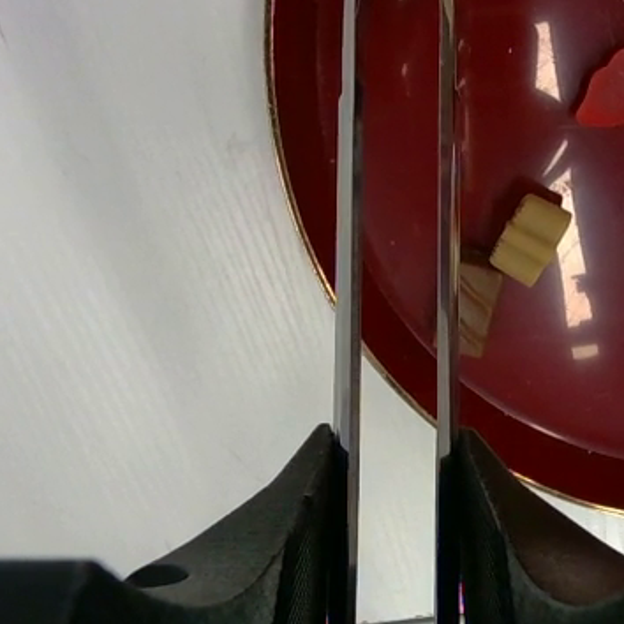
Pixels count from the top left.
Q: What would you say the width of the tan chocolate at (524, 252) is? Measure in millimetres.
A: Around 18 millimetres across.
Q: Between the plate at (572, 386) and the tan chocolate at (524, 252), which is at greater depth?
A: That's the plate.
